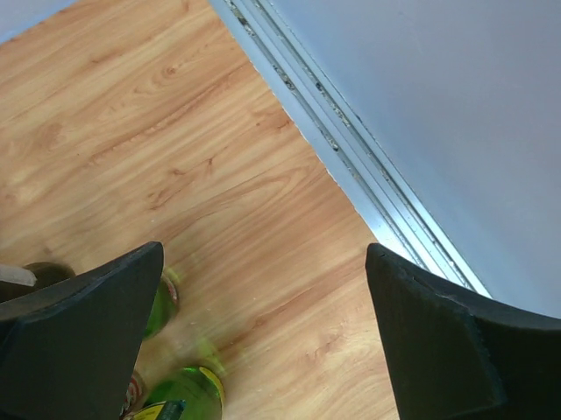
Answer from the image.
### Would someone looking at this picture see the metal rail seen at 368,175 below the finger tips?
no

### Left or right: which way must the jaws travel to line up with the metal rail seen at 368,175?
right

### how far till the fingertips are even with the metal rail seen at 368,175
about 20.1 centimetres

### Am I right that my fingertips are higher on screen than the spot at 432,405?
yes

